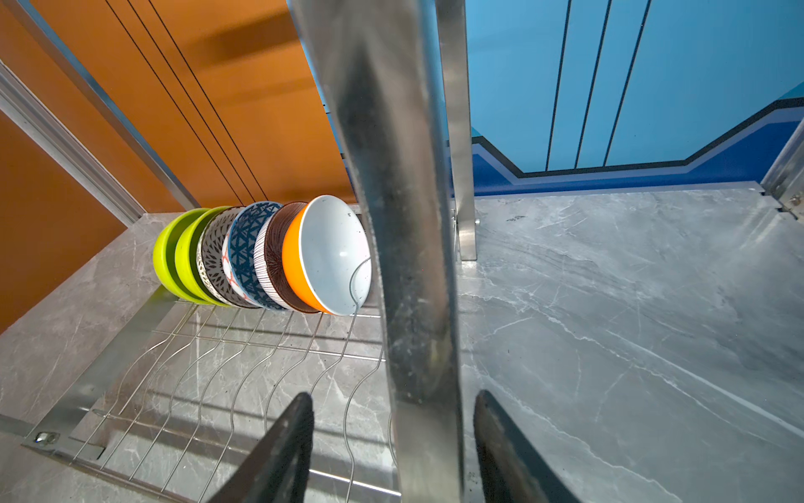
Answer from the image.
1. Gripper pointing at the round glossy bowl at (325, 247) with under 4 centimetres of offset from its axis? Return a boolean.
false
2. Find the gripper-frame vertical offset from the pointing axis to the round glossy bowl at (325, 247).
4.6 centimetres down
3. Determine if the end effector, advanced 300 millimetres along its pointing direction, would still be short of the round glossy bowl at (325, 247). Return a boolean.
false
